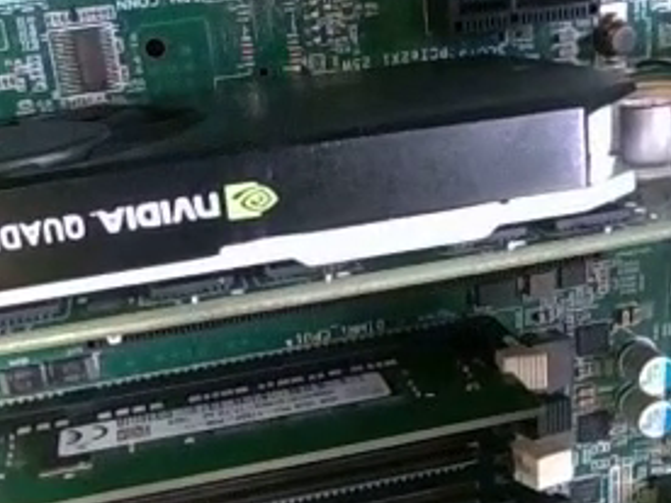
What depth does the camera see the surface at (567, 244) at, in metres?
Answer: 0.09 metres, roughly.
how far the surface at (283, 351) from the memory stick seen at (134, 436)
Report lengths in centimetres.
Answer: That's roughly 3 centimetres.
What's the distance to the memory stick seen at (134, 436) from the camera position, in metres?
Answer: 0.15 metres.
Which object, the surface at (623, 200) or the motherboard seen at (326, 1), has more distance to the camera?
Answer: The motherboard seen at (326, 1) is the more distant one.
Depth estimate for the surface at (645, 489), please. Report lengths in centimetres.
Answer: Around 20 centimetres.
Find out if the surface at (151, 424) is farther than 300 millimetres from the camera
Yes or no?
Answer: no
